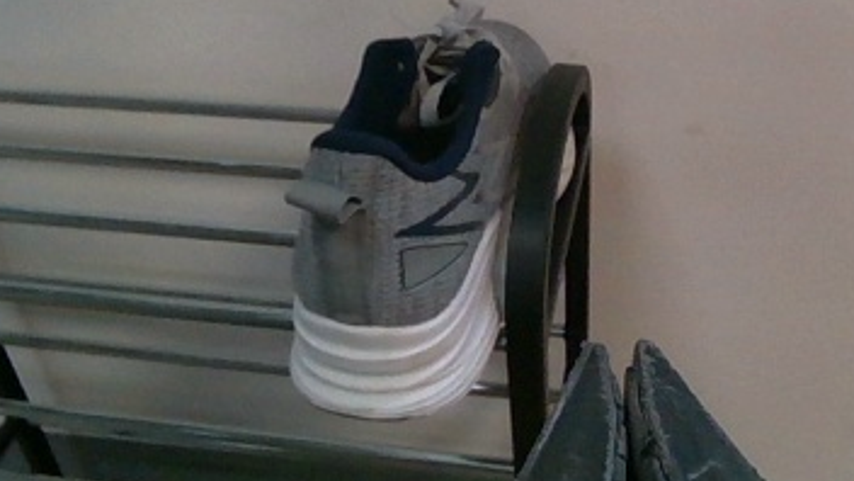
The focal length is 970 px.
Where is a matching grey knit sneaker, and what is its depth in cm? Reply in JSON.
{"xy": [401, 193], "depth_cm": 35.2}
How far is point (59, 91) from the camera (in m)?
0.641
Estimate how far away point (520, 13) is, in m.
0.572
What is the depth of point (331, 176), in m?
0.346
